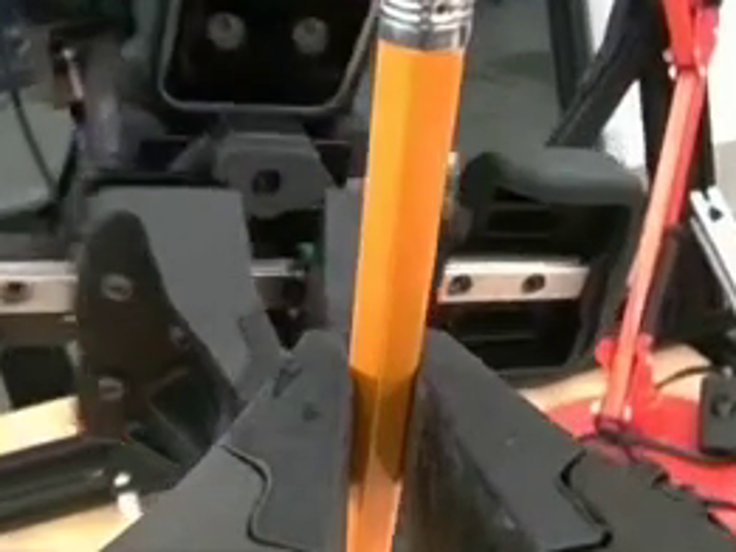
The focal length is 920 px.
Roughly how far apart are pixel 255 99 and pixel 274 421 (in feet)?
0.445

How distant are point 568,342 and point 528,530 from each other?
0.558 ft

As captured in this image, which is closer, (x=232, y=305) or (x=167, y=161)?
(x=232, y=305)

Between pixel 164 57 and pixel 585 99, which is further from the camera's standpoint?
pixel 585 99

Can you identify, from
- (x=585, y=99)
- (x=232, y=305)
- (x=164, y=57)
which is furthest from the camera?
(x=585, y=99)

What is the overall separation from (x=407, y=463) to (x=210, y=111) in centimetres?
11.8

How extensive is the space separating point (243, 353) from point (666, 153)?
429 mm

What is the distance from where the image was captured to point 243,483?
0.224 feet

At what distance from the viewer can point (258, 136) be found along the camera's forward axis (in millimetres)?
202

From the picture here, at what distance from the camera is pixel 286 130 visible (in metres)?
0.206

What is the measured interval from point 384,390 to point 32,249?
0.379 ft

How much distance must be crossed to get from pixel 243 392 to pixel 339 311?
28 millimetres

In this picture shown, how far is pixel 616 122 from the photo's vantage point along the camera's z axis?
60.7cm

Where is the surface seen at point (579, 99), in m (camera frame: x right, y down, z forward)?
(0.135, -0.115, 0.599)

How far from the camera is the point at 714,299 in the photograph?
0.642 meters

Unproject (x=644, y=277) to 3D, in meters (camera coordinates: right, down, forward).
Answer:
(0.147, 0.000, 0.509)

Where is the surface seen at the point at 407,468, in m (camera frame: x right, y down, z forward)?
(0.004, 0.021, 0.103)

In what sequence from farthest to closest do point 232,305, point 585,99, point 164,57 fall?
1. point 585,99
2. point 164,57
3. point 232,305

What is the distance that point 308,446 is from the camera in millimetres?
75

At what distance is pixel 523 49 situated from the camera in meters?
3.611

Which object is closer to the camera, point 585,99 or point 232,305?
point 232,305

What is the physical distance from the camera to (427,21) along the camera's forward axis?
0.248ft

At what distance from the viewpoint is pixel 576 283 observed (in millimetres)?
223
